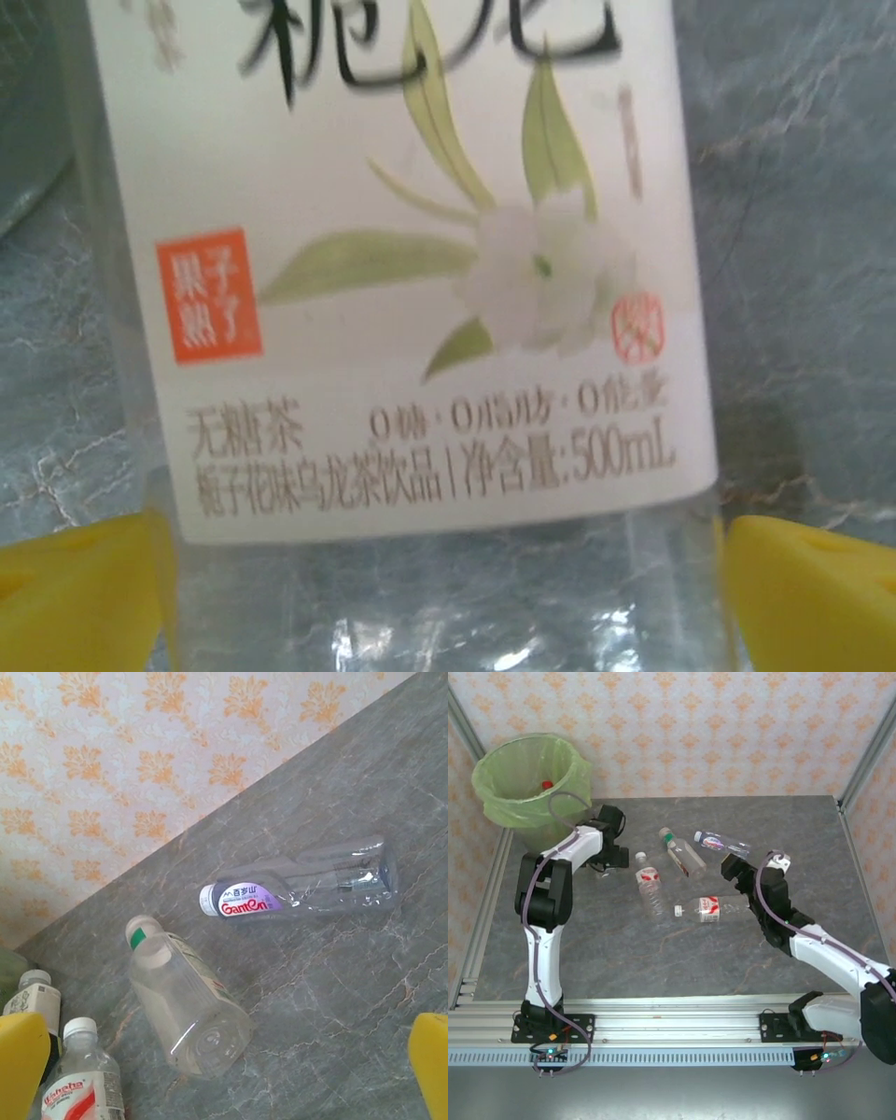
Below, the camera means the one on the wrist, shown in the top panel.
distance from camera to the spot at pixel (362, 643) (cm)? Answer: about 11.4 centimeters
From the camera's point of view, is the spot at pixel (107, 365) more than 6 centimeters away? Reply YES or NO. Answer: YES
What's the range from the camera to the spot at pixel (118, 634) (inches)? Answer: about 3.1 inches
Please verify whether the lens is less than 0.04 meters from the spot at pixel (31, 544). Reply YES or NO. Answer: NO
